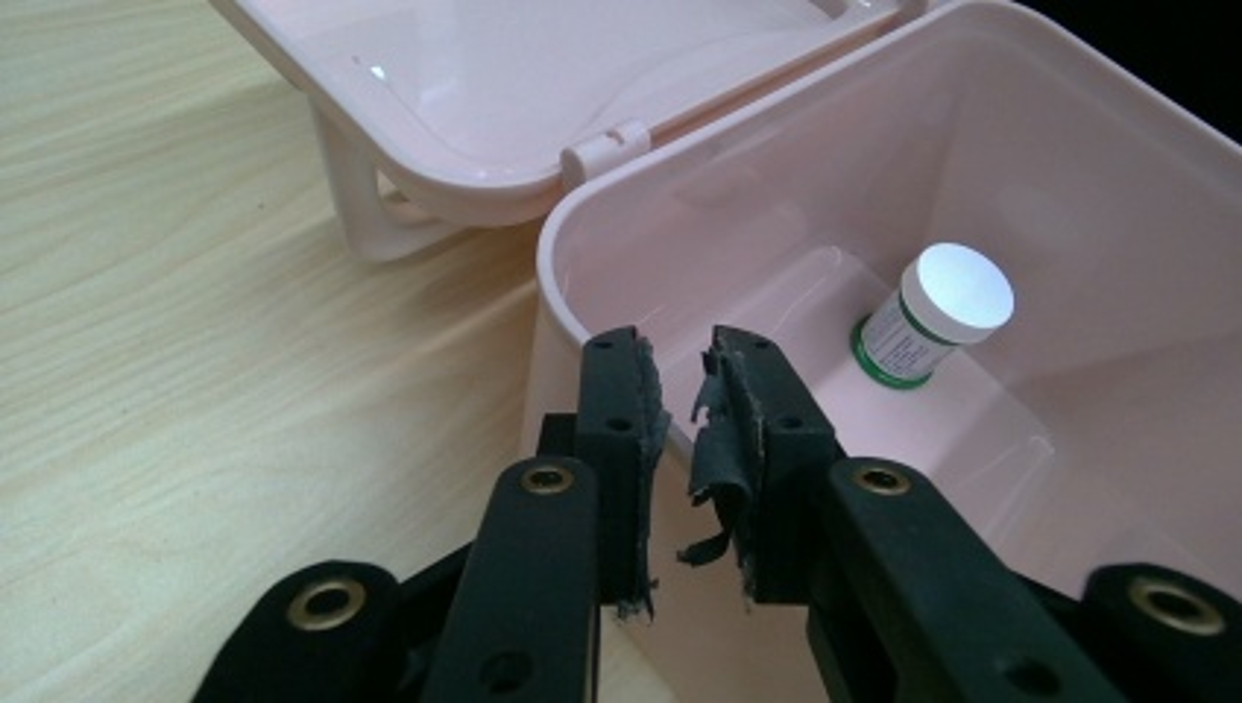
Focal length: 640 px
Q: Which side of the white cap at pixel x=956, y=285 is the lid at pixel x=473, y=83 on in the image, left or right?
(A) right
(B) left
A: B
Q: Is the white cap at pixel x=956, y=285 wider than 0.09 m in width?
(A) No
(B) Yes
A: A
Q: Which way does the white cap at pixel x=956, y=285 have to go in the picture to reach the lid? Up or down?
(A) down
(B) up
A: B
